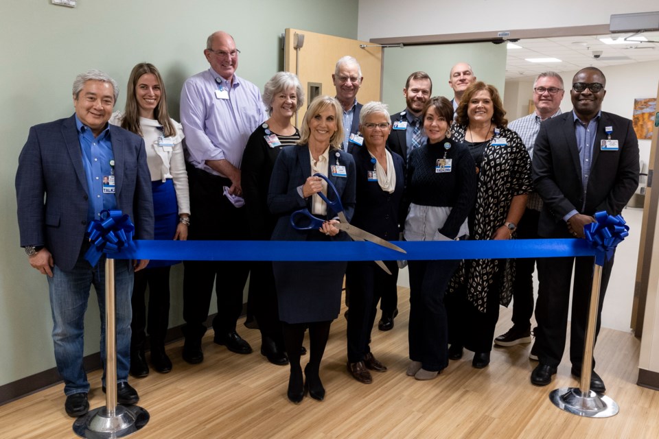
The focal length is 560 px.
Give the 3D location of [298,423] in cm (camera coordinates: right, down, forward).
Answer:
(-15, 103, 280)

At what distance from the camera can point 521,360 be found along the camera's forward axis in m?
3.72

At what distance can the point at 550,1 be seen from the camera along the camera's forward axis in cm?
438

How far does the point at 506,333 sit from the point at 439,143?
1.67 m

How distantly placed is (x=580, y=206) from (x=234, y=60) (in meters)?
2.28

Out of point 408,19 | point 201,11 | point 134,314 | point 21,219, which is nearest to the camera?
point 21,219

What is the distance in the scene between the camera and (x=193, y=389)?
316 cm

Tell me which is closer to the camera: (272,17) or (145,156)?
(145,156)

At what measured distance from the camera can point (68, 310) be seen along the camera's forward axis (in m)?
2.76

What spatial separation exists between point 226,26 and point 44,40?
56.2 inches

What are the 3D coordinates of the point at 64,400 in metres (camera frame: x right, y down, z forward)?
(-1.42, 0.97, 2.99)

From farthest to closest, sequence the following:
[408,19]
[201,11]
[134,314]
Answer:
[408,19] > [201,11] > [134,314]

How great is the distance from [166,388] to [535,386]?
84.8 inches

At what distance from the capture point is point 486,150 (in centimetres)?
329

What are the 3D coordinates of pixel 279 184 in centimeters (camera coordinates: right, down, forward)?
(-26, -18, 291)

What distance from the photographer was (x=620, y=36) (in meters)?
4.24

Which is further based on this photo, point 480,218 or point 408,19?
point 408,19

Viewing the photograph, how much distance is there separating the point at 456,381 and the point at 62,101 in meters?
2.77

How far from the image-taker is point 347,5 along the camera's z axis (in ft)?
17.3

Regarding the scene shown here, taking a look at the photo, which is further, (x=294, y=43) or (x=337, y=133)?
(x=294, y=43)

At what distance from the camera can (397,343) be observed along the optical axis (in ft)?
13.0

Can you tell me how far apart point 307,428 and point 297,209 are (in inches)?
42.9

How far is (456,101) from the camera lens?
170 inches
